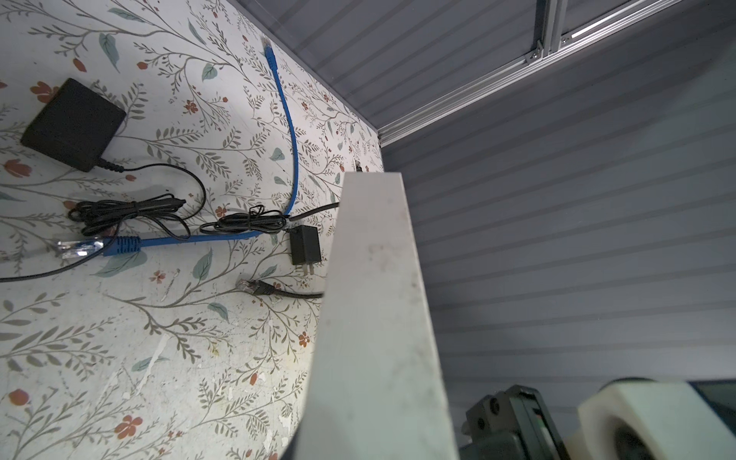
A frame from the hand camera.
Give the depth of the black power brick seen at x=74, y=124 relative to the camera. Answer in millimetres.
181 millimetres

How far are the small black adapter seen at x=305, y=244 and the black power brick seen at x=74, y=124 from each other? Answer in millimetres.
229 millimetres

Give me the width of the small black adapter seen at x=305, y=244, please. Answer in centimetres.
4 centimetres

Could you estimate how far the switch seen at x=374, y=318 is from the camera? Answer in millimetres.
52 millimetres

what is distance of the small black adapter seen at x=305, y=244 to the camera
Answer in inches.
14 inches

